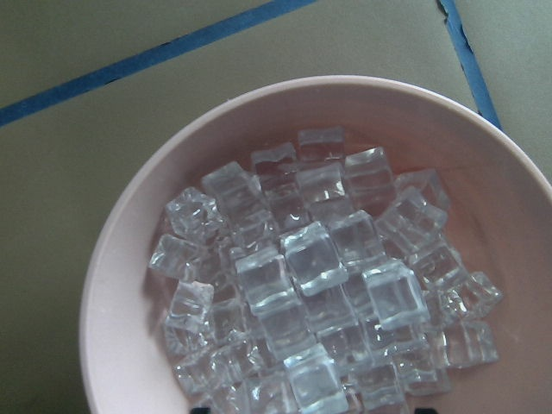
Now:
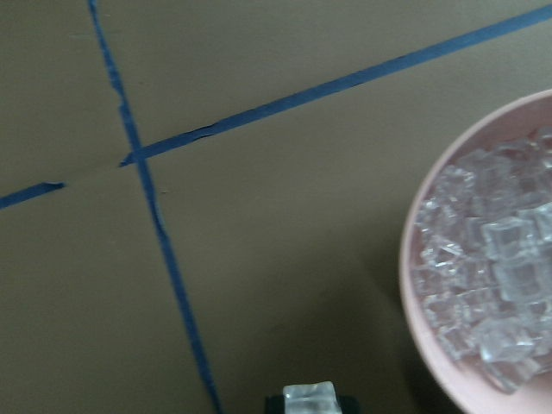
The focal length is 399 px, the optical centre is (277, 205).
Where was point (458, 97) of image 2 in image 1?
[232, 94]
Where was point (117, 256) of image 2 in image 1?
out of view
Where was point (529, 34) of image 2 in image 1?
[308, 13]
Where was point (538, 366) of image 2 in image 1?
out of view
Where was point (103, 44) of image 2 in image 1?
out of view
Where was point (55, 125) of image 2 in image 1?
out of view
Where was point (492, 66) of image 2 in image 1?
[269, 54]
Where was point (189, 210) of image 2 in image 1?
out of view
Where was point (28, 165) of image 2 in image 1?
out of view
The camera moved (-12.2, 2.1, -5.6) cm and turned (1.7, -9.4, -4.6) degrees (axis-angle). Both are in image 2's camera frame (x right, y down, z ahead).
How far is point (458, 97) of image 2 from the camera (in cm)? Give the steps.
In image 1: (232, 94)
Lens distortion: small
Corrected for the turn = (232, 94) rotated by (-1.7, 9.4, 4.6) degrees = (306, 106)
Disparity in x = 306 - 458 = -152 px
Pixels from centre = 306 - 277 = 29 px
Depth = (focal length · move right - pixels from centre · move ahead) / disparity = (399 · (-12.2) - 29 · (-5.6)) / (-152) = (-4867.8 - (-162.4)) / (-152) = -4705.4 / (-152) = 31.0 cm
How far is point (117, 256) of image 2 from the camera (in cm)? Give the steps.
In image 1: out of view, so can't triangulate
Estimated depth ≈ 34.6 cm
